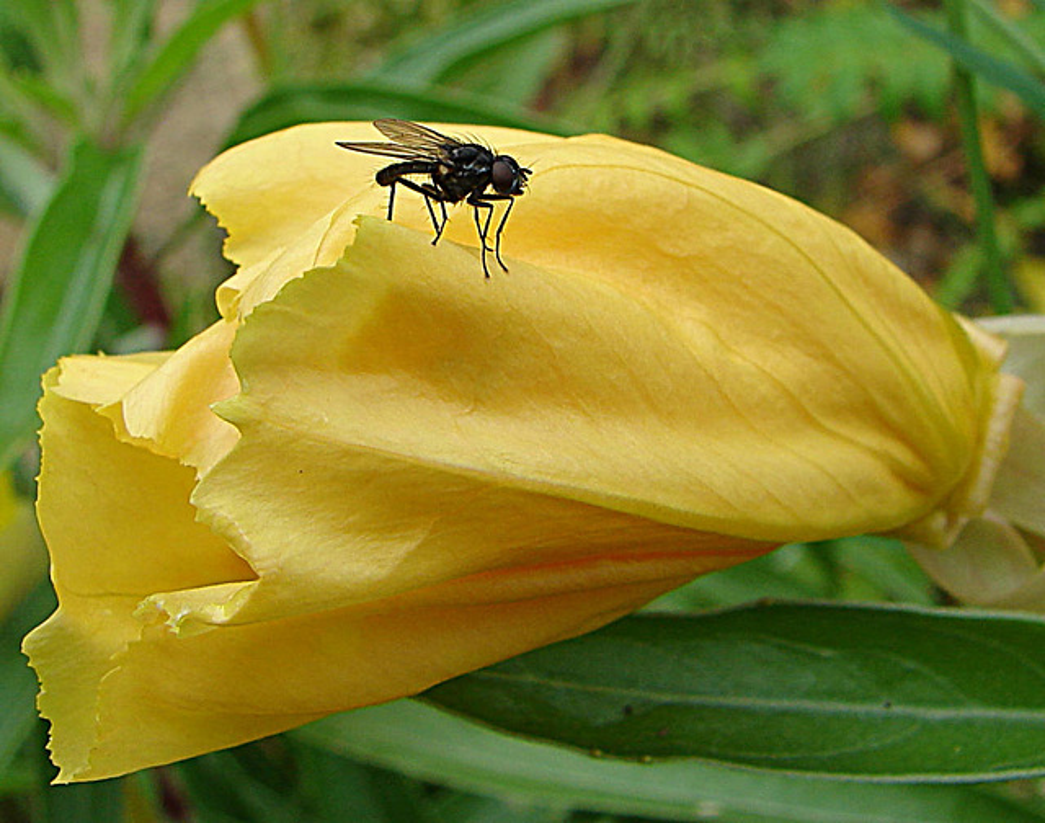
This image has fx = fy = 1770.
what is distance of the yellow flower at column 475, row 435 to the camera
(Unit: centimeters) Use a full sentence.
In camera coordinates, the yellow flower at column 475, row 435 has a depth of 7.5 centimeters.
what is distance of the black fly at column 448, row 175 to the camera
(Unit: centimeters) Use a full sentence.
In camera coordinates, the black fly at column 448, row 175 has a depth of 8.0 centimeters.
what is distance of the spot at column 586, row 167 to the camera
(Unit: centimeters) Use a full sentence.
In camera coordinates, the spot at column 586, row 167 has a depth of 8.3 centimeters.
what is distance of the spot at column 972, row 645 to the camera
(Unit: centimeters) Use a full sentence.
In camera coordinates, the spot at column 972, row 645 has a depth of 8.8 centimeters.
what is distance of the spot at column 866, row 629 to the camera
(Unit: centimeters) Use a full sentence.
In camera coordinates, the spot at column 866, row 629 has a depth of 9.0 centimeters.
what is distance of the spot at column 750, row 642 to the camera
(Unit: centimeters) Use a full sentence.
In camera coordinates, the spot at column 750, row 642 has a depth of 9.1 centimeters.
